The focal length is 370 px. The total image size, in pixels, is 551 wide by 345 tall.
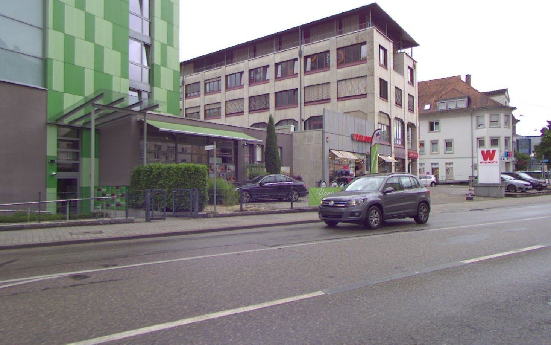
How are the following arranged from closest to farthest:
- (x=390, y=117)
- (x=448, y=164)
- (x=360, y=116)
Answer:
1. (x=360, y=116)
2. (x=390, y=117)
3. (x=448, y=164)

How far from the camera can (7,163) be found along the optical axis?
553 inches

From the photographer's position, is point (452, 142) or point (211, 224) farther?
point (452, 142)

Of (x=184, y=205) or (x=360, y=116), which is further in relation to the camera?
(x=360, y=116)

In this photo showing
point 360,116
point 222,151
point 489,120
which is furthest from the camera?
point 489,120

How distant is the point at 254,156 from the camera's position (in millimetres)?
24356

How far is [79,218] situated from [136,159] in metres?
6.19

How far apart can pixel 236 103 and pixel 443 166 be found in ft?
120

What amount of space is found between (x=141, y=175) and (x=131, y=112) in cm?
283

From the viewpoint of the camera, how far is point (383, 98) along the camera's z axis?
3589 cm

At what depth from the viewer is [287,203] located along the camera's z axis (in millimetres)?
17265

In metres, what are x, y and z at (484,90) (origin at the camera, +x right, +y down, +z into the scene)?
(34.67, -13.11, 63.41)

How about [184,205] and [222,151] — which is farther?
[222,151]

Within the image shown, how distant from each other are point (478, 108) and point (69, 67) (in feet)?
189

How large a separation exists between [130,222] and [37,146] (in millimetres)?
7170

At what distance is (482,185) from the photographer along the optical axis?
94.5 ft

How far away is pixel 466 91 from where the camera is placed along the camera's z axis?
6126cm

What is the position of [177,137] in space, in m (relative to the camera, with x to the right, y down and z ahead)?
(-5.19, -1.78, 19.25)

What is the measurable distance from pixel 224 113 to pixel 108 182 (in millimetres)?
28052

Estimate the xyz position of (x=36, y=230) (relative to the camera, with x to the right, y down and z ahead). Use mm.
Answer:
(-6473, 1505, 9702)

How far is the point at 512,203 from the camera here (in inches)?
776

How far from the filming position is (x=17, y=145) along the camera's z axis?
47.1 ft

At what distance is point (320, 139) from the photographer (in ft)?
86.2
